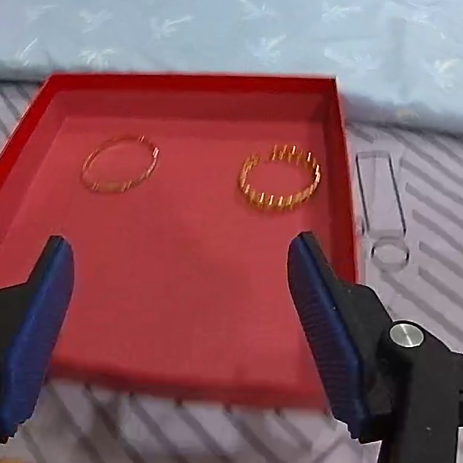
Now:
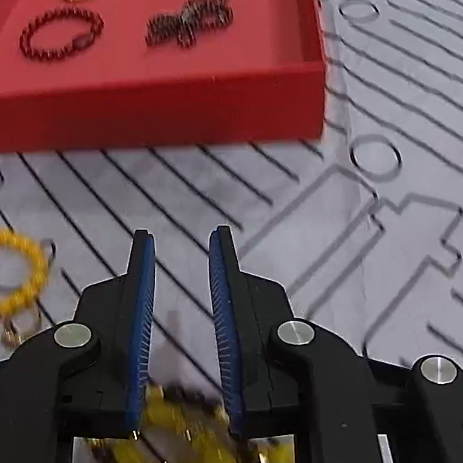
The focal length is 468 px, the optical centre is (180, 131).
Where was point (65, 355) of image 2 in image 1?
on the gripper
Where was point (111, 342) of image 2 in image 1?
on the gripper
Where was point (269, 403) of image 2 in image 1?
on the gripper
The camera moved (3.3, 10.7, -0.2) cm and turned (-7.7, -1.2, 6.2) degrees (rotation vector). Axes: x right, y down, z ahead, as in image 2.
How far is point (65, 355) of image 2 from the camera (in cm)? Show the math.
In image 1: it moves with the camera, so can't triangulate
Estimated depth ≈ 7.1 cm
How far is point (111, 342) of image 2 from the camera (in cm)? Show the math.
In image 1: it moves with the camera, so can't triangulate
Estimated depth ≈ 8.0 cm
